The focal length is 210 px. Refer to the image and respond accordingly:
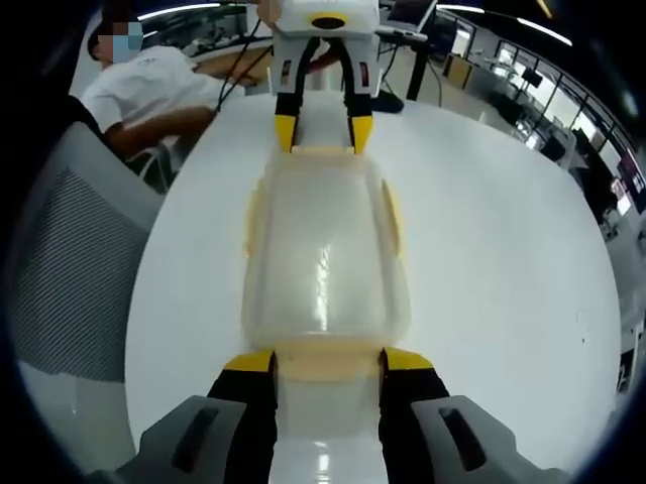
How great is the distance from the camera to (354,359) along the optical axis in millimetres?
114

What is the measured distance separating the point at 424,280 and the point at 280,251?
4.58 inches

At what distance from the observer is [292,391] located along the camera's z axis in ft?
0.396

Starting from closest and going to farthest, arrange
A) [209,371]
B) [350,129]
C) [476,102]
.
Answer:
[209,371]
[350,129]
[476,102]

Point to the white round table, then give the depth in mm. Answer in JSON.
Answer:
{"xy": [505, 272], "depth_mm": 167}

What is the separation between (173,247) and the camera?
0.551ft

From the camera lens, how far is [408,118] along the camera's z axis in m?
0.294

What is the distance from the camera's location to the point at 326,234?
156mm

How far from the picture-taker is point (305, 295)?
135 millimetres

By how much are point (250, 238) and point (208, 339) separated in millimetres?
88

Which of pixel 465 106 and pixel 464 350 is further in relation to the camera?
pixel 465 106

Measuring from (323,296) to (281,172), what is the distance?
0.136 metres

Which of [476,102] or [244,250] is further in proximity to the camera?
[476,102]

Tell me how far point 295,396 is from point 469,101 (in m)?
4.366

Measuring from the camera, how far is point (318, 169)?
20.7 cm

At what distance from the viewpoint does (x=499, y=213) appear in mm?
205

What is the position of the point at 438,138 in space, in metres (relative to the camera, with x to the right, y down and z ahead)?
(0.176, -0.173, 0.271)

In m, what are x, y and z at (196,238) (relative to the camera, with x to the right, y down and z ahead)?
(-0.121, -0.009, 0.173)
